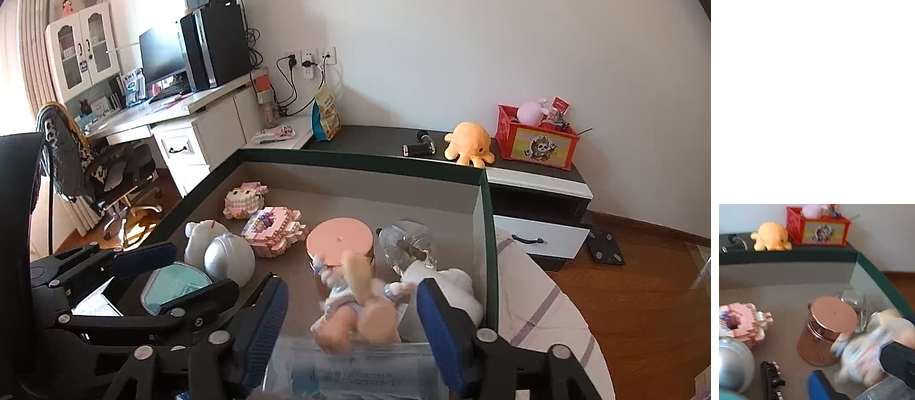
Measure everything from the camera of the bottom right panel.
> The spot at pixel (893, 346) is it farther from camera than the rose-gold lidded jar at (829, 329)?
No.
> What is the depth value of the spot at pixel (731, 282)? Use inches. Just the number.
10.0
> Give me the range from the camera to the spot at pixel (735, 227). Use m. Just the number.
1.136
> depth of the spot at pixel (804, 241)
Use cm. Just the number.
115.1
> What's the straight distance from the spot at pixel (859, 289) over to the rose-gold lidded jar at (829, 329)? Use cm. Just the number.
15.8
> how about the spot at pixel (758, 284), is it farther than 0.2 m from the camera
Yes.
